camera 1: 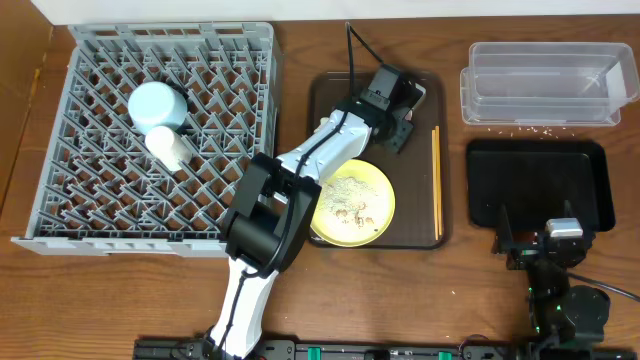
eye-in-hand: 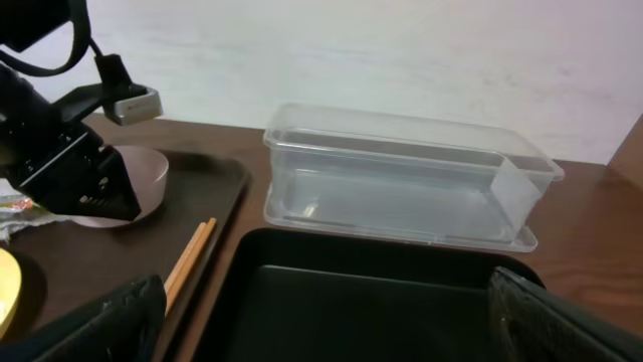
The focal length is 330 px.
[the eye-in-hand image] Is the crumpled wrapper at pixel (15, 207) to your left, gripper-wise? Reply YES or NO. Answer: YES
